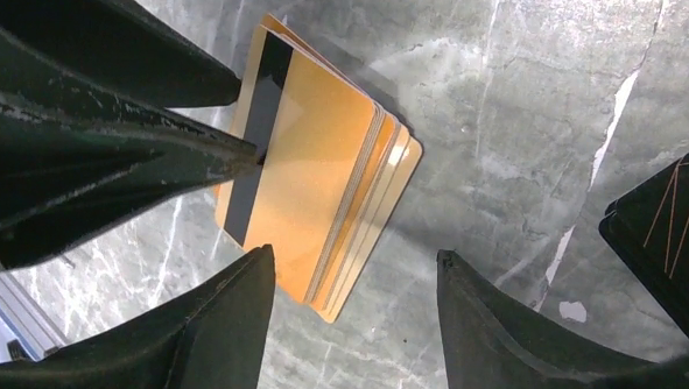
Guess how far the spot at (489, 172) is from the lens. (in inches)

5.3 inches

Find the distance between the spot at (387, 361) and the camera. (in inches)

7.2 inches

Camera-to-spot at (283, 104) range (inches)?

6.6 inches

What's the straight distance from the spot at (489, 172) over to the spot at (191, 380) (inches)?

3.5 inches

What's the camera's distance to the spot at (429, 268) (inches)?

6.2 inches

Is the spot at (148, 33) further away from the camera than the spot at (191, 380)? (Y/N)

Y

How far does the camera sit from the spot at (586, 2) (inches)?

4.3 inches

